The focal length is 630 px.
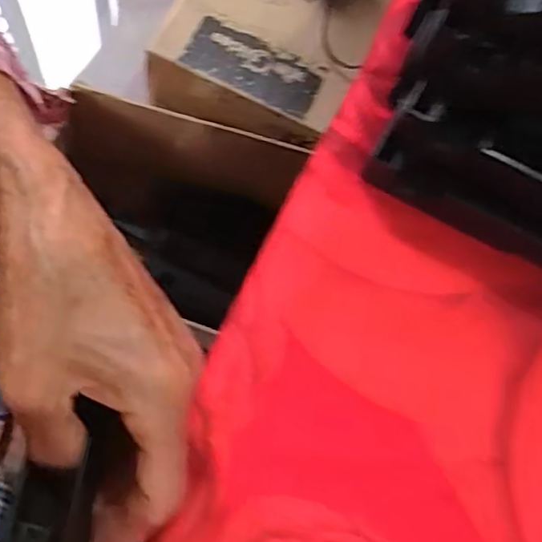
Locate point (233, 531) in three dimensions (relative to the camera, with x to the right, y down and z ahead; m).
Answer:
(-0.018, 0.102, 0.283)

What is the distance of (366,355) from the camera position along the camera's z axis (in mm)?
320

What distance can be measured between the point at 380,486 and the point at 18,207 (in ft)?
0.640

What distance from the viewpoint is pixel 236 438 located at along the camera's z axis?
29.8 centimetres

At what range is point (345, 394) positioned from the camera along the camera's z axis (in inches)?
12.37

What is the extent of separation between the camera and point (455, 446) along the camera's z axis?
0.319 meters

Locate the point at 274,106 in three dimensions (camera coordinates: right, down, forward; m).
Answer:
(0.004, -0.183, 0.687)

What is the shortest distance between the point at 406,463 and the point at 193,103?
51.7cm

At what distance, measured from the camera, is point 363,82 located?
36.6 centimetres

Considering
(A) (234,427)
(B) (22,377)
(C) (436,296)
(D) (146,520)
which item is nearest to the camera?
(B) (22,377)

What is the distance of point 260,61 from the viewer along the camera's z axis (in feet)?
2.331

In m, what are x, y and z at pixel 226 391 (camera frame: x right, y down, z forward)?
(-0.022, 0.052, 0.304)

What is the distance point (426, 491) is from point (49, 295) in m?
0.187

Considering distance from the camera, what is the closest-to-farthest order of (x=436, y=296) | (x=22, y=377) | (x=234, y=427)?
(x=22, y=377), (x=234, y=427), (x=436, y=296)

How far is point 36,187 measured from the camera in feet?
0.746

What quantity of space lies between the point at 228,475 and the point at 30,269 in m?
0.129

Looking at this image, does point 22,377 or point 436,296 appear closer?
point 22,377

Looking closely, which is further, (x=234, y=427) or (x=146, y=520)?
(x=234, y=427)

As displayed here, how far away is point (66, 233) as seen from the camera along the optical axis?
0.731 ft

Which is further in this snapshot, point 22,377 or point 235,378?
point 235,378

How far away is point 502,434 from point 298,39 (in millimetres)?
529

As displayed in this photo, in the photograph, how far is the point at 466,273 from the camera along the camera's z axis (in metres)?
0.337

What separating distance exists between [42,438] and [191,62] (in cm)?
53.5
